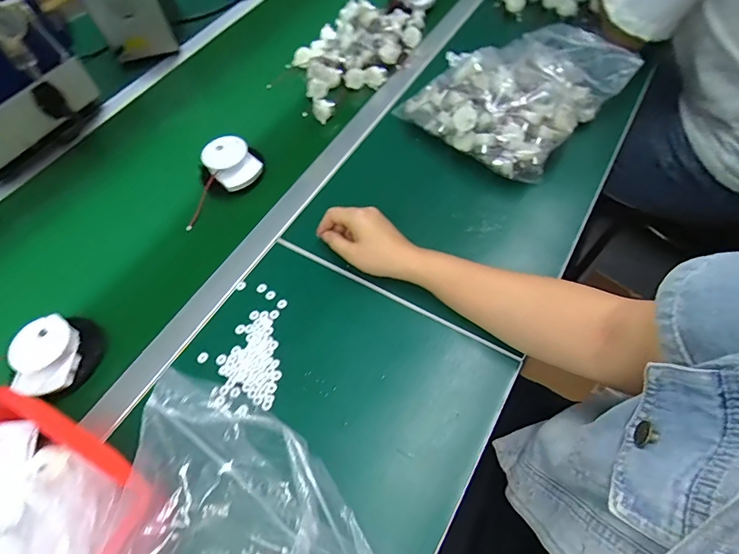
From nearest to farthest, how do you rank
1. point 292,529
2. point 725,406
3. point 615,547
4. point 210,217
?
point 725,406, point 615,547, point 292,529, point 210,217

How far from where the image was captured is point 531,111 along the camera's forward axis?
570 millimetres

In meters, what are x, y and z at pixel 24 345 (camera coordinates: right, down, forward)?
(-0.381, 0.076, 0.472)

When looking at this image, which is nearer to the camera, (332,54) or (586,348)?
(586,348)

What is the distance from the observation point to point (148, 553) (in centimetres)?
29.4

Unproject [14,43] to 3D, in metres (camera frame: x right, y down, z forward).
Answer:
(-0.488, -0.321, 0.586)

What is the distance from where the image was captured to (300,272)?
55.5 cm

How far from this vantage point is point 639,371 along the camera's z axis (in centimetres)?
38.9

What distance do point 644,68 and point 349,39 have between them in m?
0.488

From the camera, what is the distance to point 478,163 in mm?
613

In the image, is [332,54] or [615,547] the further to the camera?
[332,54]

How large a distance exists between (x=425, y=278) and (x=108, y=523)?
15.40 inches

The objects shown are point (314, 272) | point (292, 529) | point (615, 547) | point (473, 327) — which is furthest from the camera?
point (314, 272)

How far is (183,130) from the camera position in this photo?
3.351ft

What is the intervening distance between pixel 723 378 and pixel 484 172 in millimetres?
432

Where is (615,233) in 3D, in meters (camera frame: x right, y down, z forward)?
(0.570, -0.100, 0.999)

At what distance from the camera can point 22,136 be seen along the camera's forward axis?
2.214 ft

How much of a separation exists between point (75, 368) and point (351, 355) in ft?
1.014

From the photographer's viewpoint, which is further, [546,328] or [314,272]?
[314,272]

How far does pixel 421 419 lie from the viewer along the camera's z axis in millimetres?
456

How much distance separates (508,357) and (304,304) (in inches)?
9.75

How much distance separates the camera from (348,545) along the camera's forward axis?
14.83 inches

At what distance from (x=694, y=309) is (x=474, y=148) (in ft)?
1.242
